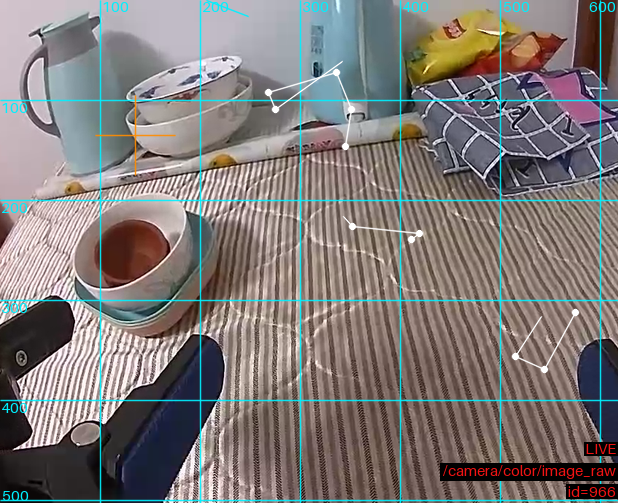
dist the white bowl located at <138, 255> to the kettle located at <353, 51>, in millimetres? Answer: Around 324 mm.
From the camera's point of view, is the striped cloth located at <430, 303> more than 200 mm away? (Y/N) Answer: Y
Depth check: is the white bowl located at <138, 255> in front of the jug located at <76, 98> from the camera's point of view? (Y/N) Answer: Y
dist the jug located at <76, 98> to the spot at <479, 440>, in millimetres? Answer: Looks like 658 mm.
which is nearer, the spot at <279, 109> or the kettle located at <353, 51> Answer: I'd say the kettle located at <353, 51>.
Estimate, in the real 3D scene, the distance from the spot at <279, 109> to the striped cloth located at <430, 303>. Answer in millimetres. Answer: Somewhere around 451 mm.
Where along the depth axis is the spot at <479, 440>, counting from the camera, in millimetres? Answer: Somewhere near 277 mm.
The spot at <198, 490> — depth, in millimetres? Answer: It's 287 mm away.
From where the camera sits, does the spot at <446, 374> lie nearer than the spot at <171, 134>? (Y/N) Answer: Y
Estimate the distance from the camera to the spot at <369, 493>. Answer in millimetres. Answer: Its depth is about 268 mm.
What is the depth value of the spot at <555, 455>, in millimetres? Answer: 252 mm.
